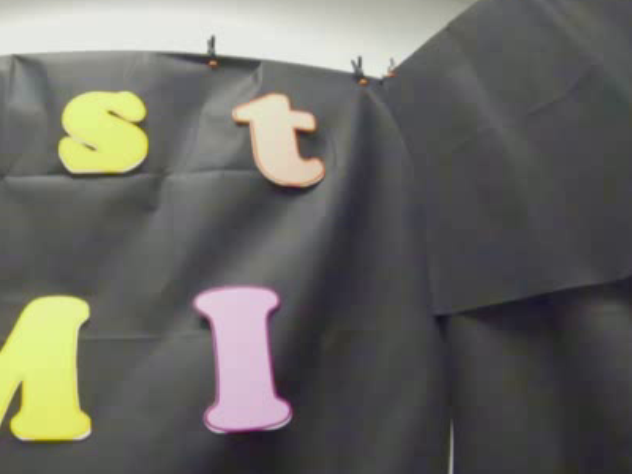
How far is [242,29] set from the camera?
1.317 meters

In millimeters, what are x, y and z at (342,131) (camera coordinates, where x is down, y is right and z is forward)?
(-255, 72, 1070)

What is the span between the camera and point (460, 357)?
0.916m

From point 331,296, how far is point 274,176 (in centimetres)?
27.2

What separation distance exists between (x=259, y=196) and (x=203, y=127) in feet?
0.656

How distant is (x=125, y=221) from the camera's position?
0.821 meters

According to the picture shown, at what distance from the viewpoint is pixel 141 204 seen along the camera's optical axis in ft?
2.767

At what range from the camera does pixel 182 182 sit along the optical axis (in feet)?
2.901

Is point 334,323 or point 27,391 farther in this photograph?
point 334,323

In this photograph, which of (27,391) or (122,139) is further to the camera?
(122,139)

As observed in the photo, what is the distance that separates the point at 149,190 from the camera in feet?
2.821

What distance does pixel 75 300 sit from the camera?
735 millimetres

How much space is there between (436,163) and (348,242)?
11.32 inches

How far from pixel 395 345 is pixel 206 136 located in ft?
1.851

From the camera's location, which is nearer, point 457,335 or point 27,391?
point 27,391

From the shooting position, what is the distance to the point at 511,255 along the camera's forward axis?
84.7 centimetres

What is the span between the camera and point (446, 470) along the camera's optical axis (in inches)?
34.62

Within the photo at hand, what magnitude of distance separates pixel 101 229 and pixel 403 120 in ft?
2.383

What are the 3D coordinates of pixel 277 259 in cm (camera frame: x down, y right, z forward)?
(4.6, -6.8, 87.9)

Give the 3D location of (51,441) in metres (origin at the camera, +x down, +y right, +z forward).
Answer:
(0.357, -0.402, 0.631)

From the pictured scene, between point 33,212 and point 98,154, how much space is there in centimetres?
17.9
